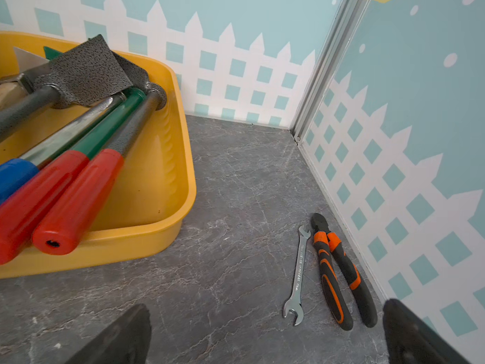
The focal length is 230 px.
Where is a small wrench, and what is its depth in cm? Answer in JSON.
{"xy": [298, 274], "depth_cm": 29.9}
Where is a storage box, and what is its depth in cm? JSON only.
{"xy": [166, 190], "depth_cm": 32.1}
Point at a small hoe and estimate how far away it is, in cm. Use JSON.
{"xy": [87, 73], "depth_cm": 34.9}
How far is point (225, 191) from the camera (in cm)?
36.2
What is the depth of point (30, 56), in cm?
33.4
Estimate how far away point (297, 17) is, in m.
0.45
